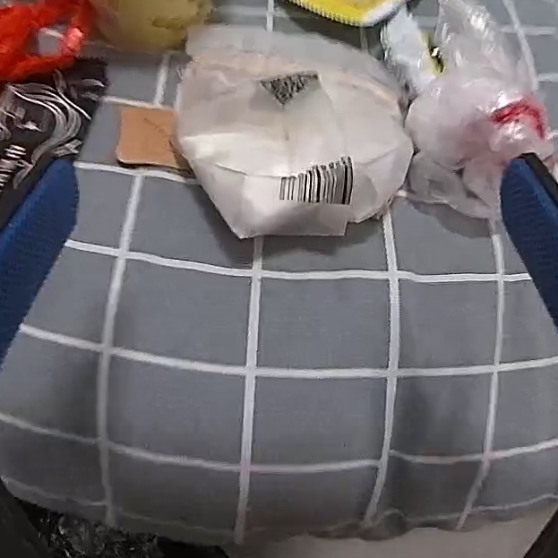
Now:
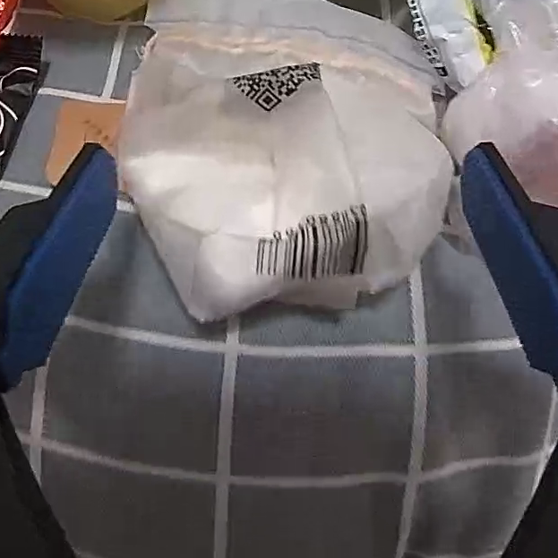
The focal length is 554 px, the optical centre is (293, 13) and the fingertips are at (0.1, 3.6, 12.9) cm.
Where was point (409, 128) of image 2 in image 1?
[383, 120]
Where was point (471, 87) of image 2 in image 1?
[424, 93]
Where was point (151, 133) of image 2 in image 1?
[201, 120]
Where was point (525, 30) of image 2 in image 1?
[464, 53]
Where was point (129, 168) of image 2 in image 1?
[185, 142]
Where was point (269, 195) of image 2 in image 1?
[285, 158]
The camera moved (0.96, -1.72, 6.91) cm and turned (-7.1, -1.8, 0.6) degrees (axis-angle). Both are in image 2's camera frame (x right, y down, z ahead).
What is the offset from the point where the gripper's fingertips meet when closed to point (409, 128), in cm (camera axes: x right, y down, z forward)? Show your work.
In image 1: (383, 120)
Lens distortion: small
With the camera's turn undone = (383, 120) rotated by (7.1, 1.8, -0.6) degrees = (400, 49)
Shift in y = 49 - 128 = -79 px
Pixels from centre = 49 - 13 = 36 px
Depth = (focal length * move down - pixels from centre * move ahead) / shift = (554 * (-1.72) - 36 * 6.91) / (-79) = (-952.88 - 248.76) / (-79) = -1201.64 / (-79) = 15.2 cm
Right of the camera ~ 3.3 cm
Down from the camera ~ 3.3 cm
From the fingertips = (right, down, depth) - fingertips = (3.3, 3.3, 15.2) - (0.1, 3.6, 12.9) = (3.2, -0.3, 2.3) cm
Between the fingers? no
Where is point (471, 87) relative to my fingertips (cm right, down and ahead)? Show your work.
In image 1: (424, 93)
Lens distortion: small
With the camera's turn undone = (424, 93) rotated by (7.1, 1.8, -0.6) degrees = (442, 23)
Shift in y = 23 - 87 = -64 px
Pixels from centre = 23 - 13 = 10 px
Depth = (focal length * move down - pixels from centre * move ahead) / shift = (554 * (-1.72) - 10 * 6.91) / (-64) = (-952.88 - 69.1) / (-64) = -1021.98 / (-64) = 16.0 cm
Right of the camera ~ 5.3 cm
Down from the camera ~ 2.2 cm
From the fingertips = (right, down, depth) - fingertips = (5.3, 2.2, 16.0) - (0.1, 3.6, 12.9) = (5.2, -1.4, 3.1) cm
Between the fingers? no
